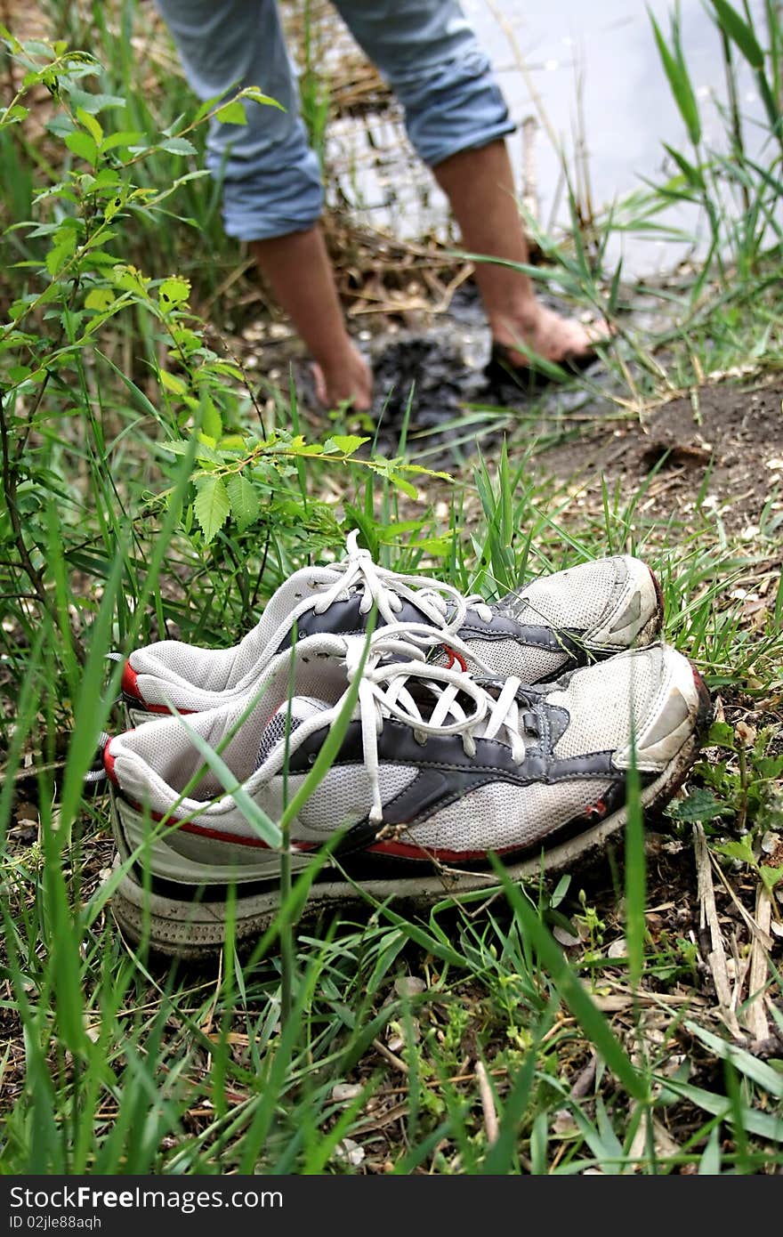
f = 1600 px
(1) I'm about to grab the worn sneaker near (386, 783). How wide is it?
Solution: around 123 mm
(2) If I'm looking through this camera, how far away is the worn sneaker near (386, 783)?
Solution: around 737 mm
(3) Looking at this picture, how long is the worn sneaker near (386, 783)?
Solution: around 281 mm
